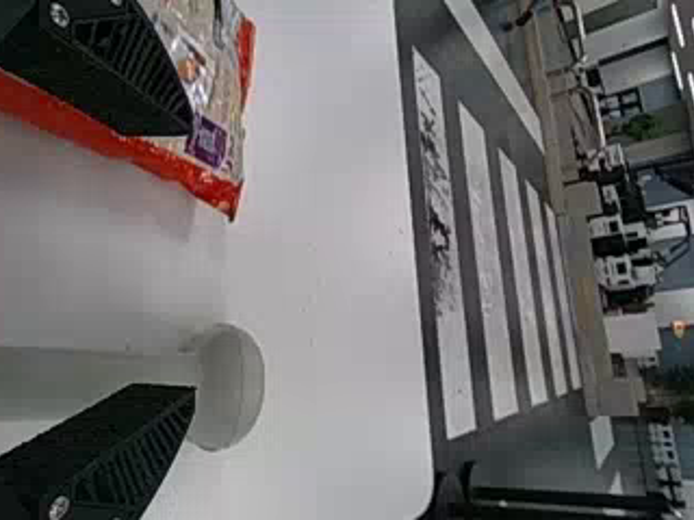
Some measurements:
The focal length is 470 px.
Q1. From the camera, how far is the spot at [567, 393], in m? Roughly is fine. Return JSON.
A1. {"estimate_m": 4.8}

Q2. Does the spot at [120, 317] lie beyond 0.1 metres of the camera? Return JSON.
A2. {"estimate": true}

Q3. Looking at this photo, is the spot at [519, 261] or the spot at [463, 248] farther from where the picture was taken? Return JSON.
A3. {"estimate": "spot at [519, 261]"}

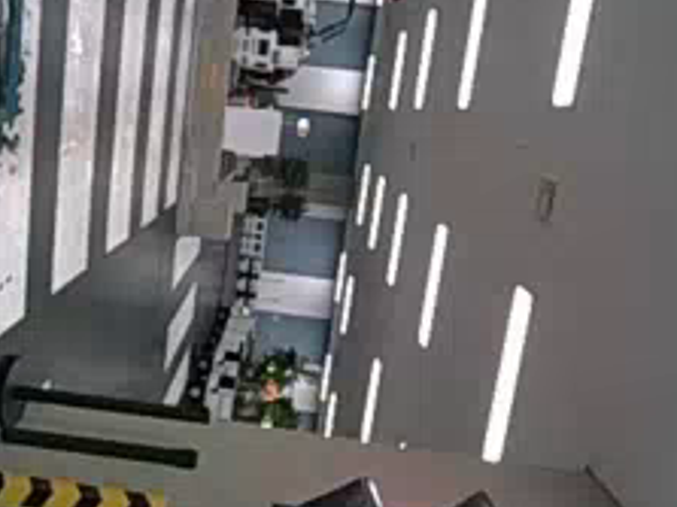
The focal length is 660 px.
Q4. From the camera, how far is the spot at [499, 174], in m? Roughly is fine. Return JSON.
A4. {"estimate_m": 5.2}

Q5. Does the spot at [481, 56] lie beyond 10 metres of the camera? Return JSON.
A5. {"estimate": false}

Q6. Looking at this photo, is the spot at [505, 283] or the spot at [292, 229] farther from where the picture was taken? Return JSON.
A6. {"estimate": "spot at [292, 229]"}

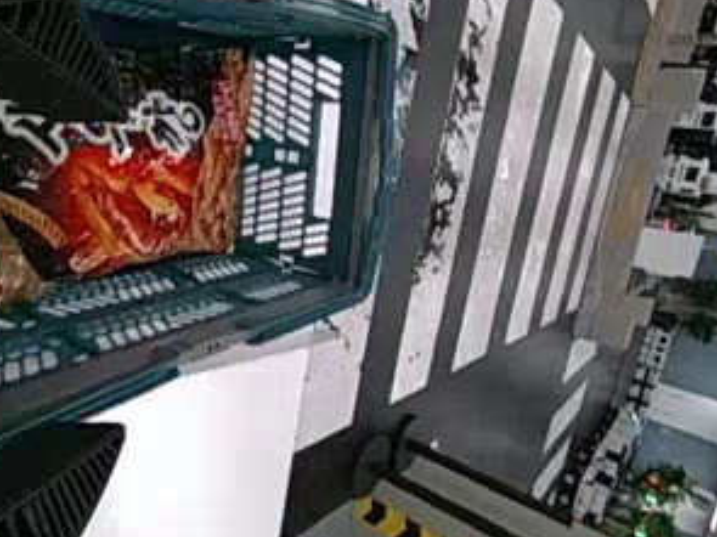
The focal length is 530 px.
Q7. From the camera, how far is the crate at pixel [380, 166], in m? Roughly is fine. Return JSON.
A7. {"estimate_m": 0.4}

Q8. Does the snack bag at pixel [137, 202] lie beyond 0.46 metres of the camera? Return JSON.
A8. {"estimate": false}

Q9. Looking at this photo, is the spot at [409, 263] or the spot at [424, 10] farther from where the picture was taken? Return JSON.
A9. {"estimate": "spot at [409, 263]"}

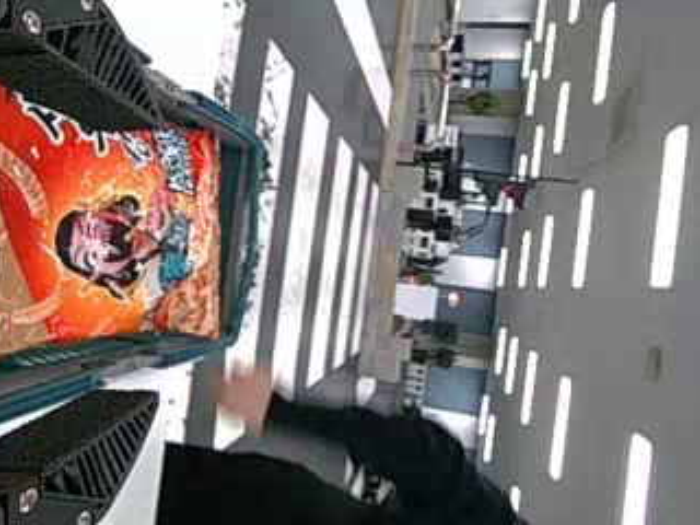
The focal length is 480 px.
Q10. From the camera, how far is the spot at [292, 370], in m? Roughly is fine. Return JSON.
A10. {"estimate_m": 3.7}

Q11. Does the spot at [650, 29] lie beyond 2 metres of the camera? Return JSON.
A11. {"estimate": true}

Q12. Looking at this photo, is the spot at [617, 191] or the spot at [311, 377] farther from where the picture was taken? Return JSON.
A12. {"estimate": "spot at [617, 191]"}

